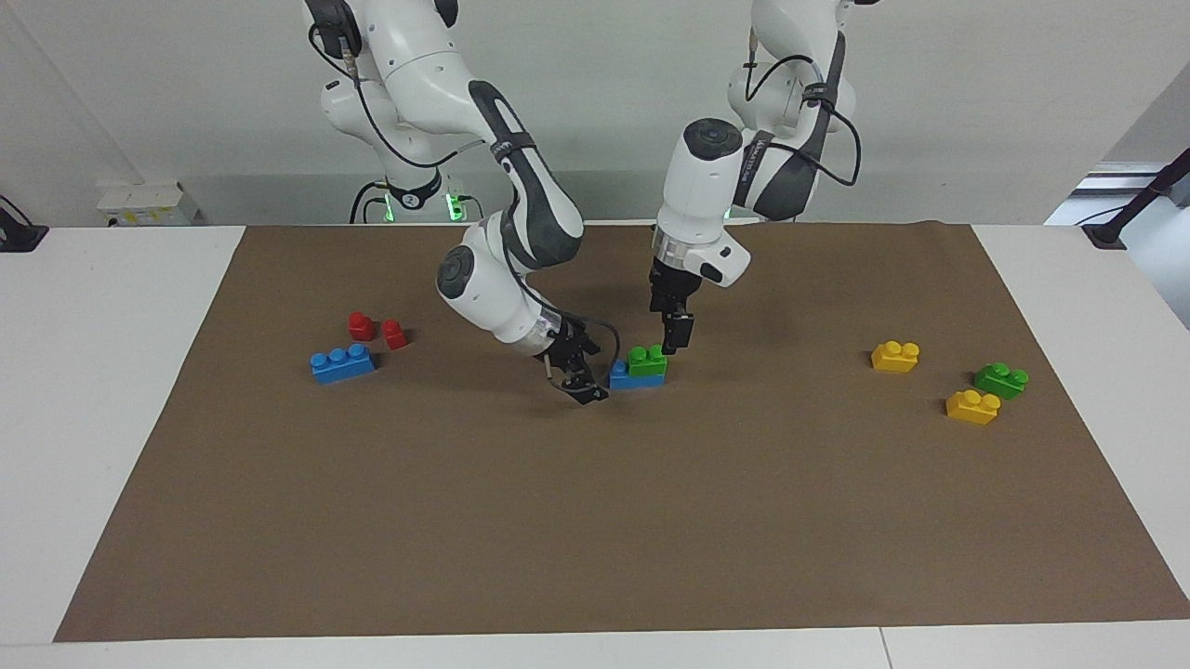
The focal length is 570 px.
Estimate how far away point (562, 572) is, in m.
0.826
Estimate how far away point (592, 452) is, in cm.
93.6
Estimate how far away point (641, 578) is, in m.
0.824
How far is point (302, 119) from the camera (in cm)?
169.7
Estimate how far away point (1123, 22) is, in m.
1.582
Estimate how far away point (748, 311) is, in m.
1.109
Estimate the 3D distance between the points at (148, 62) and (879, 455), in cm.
201.3
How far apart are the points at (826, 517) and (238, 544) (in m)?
0.883
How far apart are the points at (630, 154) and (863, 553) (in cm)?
139.6
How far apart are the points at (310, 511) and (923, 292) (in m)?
1.185
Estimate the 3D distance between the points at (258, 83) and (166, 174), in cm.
52.1
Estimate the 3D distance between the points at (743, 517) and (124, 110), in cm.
200.0
